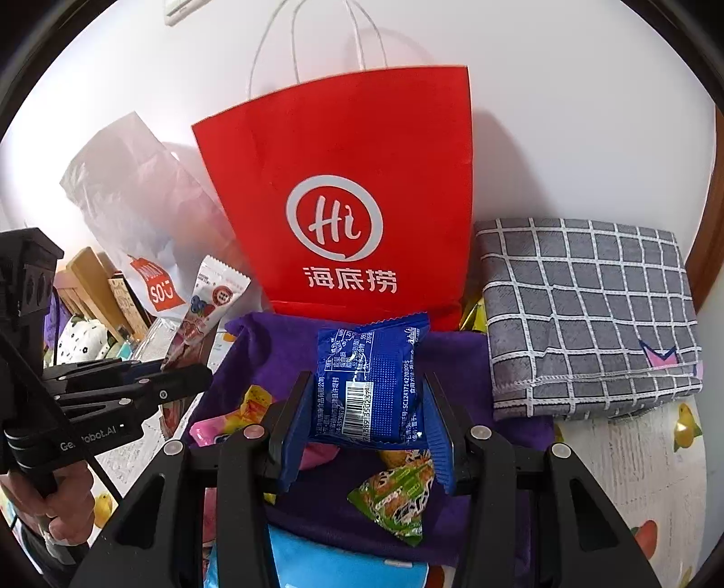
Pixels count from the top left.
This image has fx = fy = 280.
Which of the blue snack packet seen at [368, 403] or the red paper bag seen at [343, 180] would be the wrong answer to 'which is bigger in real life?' The blue snack packet
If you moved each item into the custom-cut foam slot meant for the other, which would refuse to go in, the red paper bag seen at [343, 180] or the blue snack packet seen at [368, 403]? The red paper bag
